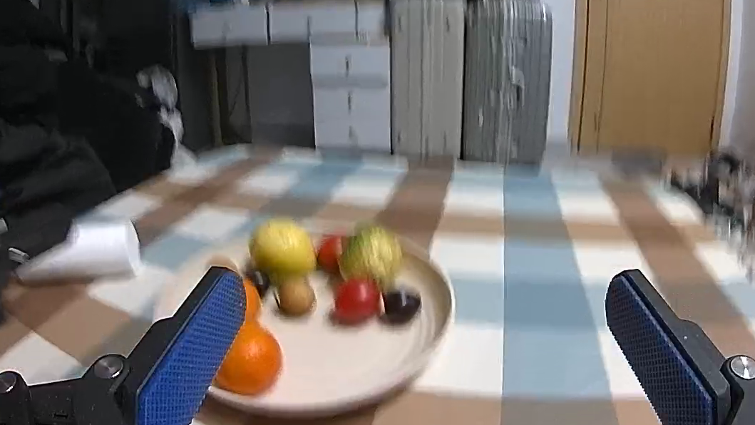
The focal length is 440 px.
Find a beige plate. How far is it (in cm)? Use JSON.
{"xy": [336, 369], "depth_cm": 22.3}
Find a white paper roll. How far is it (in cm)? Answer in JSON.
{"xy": [103, 247], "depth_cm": 27.7}
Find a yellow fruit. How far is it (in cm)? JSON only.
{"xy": [281, 247], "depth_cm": 28.9}
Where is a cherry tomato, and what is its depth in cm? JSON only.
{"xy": [356, 299], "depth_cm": 25.8}
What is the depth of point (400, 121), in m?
1.92
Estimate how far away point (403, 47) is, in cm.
183.2
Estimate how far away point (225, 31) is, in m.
1.83
